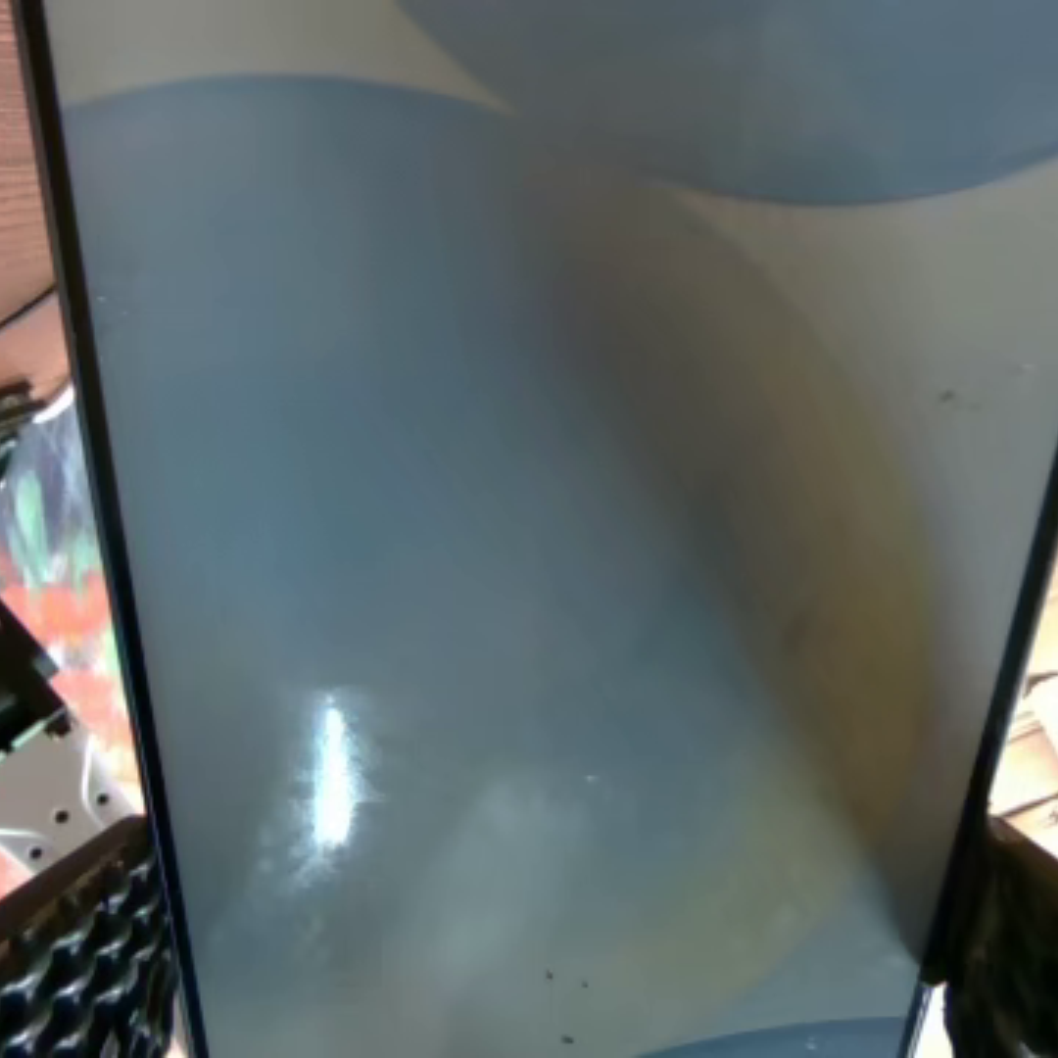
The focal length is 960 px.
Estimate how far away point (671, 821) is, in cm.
8.7
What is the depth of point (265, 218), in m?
0.068
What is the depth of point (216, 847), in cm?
8.7
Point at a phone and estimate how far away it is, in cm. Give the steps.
Location: (592, 298)
Edge pixels: (101, 529), (1056, 529)
Span in pixels = 1056 − 101 = 955 px
True span ≈ 7.6 cm
Depth = focal length × true span ÷ span in pixels = 960 × 7.6 ÷ 955 = 7.6 cm
